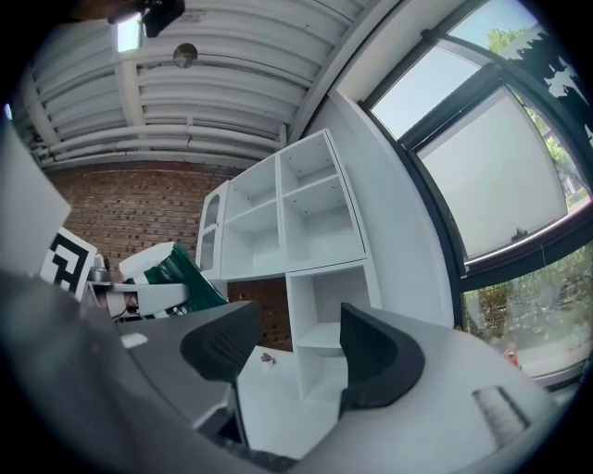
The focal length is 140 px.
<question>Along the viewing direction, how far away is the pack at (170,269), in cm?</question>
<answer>Relative to the camera, the pack at (170,269) sits at a depth of 14.4 cm.</answer>
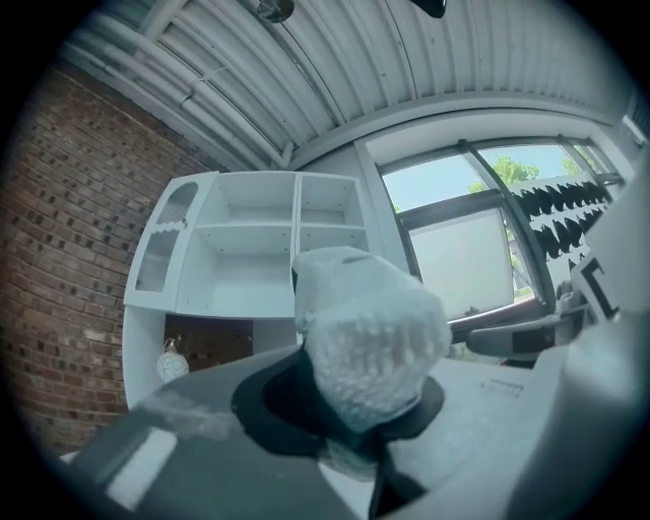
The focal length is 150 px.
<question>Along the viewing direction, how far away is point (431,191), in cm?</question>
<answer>Relative to the camera, point (431,191) sits at a depth of 108.0 cm.</answer>
